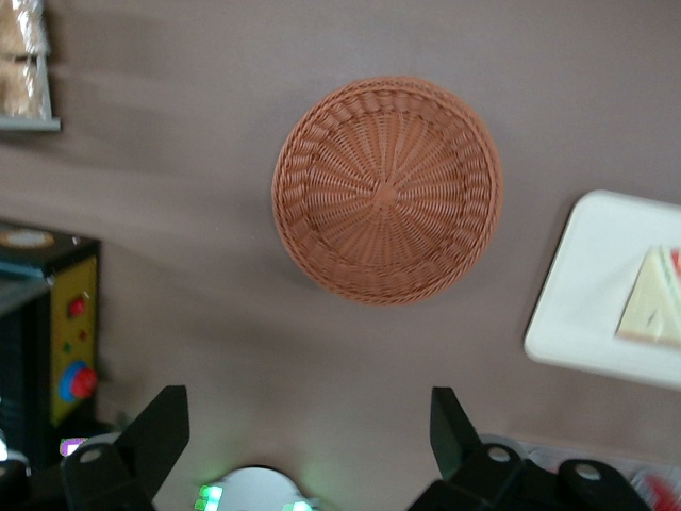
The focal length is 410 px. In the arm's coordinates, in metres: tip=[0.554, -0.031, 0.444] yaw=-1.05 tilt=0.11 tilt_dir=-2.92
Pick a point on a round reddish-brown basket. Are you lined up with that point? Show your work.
Round reddish-brown basket: at (388, 191)
Where the gripper would land: (342, 215)
Offset right in the image ≈ 0.064 m
Offset up in the image ≈ 0.034 m
Image right, in the arm's axes = (cos(yaw), sin(yaw)) = (cos(-1.05), sin(-1.05)) = (0.498, -0.867)
Image up, in the arm's axes = (-sin(yaw), cos(yaw)) = (0.867, 0.498)
Move = offset right * image right + offset up * image up = 0.064 * (0.498, -0.867) + 0.034 * (0.867, 0.498) = (0.061, -0.039) m
Goal = tip + move = (0.554, -0.031) + (0.061, -0.039) = (0.615, -0.070) m
Length of the move = sqrt(0.061^2 + (-0.039)^2) = 0.072 m
Lined up (within 0.02 m)? 0.072 >= 0.02, so no
